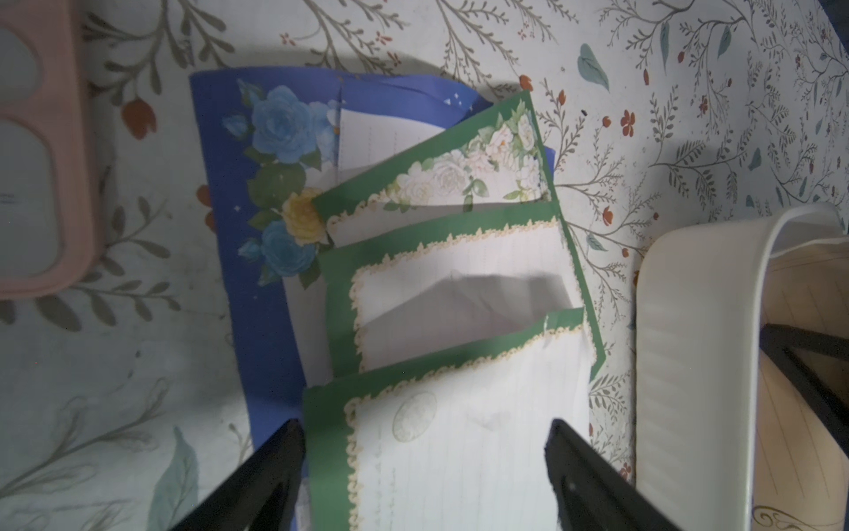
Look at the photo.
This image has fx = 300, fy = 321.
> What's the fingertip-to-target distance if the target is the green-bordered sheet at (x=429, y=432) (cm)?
2.1
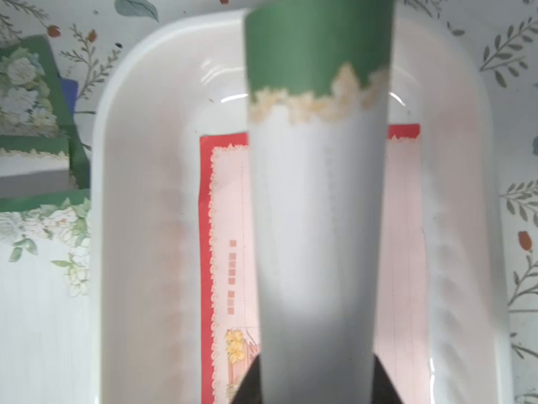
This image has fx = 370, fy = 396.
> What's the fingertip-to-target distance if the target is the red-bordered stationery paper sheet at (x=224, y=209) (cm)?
13.3
